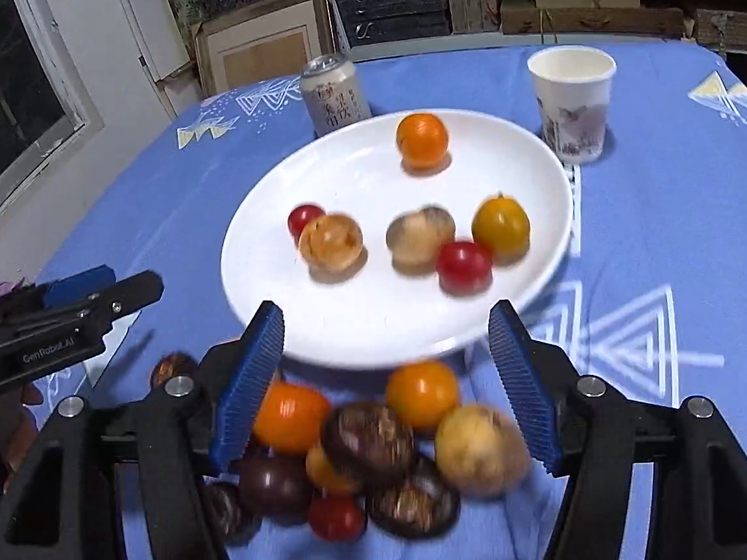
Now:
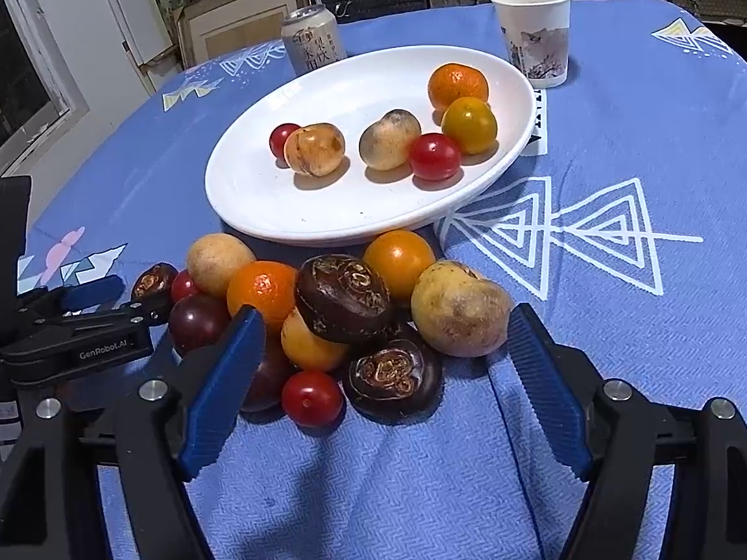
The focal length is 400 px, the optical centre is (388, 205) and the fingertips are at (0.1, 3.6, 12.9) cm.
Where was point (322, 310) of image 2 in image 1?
[349, 461]
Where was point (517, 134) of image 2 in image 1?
[553, 245]
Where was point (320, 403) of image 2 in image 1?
[344, 526]
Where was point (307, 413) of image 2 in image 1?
[331, 534]
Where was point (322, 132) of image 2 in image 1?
[338, 228]
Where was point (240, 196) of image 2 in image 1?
[257, 282]
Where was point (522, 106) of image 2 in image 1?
[558, 208]
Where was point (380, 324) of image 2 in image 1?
[403, 468]
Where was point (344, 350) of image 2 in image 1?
[366, 479]
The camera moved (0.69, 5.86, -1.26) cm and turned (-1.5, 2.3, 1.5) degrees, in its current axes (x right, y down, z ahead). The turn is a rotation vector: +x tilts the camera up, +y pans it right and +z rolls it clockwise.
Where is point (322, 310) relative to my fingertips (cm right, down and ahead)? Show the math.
Same point in image 1: (349, 461)
Lens distortion: too large to triangulate
Depth by eye ~ 15.0 cm
Right of the camera ~ -2.5 cm
Down from the camera ~ 4.1 cm
Offset = (right, down, depth) - fingertips = (-2.5, 4.1, 15.0) - (0.1, 3.6, 12.9) = (-2.6, 0.5, 2.1) cm
Between the fingers? no
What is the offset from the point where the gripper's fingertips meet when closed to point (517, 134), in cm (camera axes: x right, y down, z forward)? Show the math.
Same point in image 1: (553, 245)
Lens distortion: small
Without the rotation = (553, 245) rotated by (1.5, -2.3, -1.5) degrees = (535, 230)
Disparity in y = 230 - 134 = 96 px
Pixels from centre = 230 - 205 = 25 px
Depth = (focal length * move down - pixels from centre * move ahead) / disparity = (400 * 5.86 - 25 * (-1.26)) / 96 = (2344 - (-31.5)) / 96 = 2375.5 / 96 = 24.7 cm
Right of the camera ~ 8.4 cm
Down from the camera ~ -4.6 cm
Offset = (right, down, depth) - fingertips = (8.4, -4.6, 24.7) - (0.1, 3.6, 12.9) = (8.3, -8.2, 11.8) cm
Between the fingers? no
